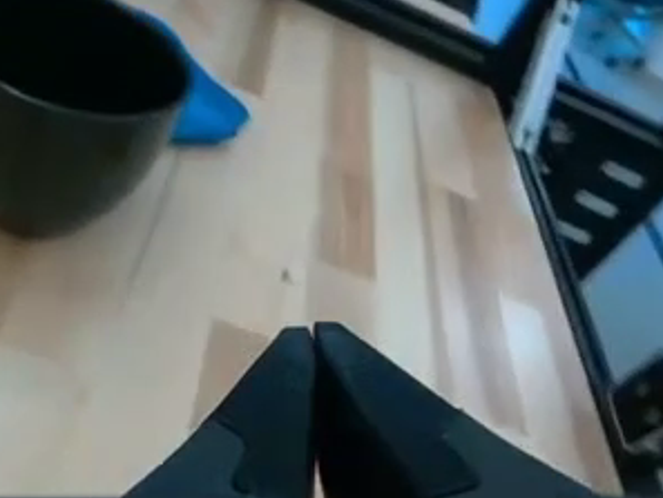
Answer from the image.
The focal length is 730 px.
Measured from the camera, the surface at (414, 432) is 73 millimeters away.
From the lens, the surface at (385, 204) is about 503 millimeters away.
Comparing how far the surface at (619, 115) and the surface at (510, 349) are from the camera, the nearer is the surface at (510, 349).
